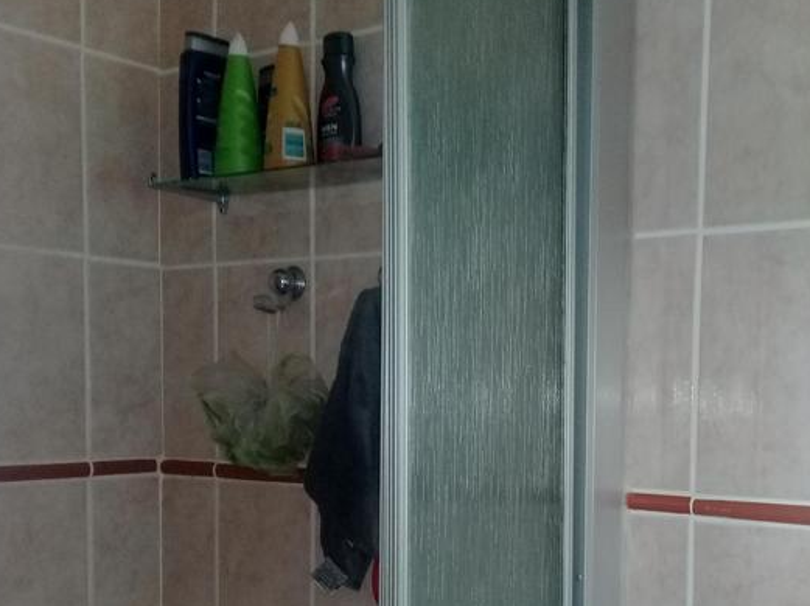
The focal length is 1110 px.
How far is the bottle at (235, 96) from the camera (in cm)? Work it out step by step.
Opposite edges: (241, 35), (231, 176)
True span ~ 19.7 cm
Apparent span = sqrt((241 - 231)**2 + (176 - 35)**2) = 141 px
Distance = focal length * true span / apparent span = 1110 * 19.7 / 141 = 155.1 cm
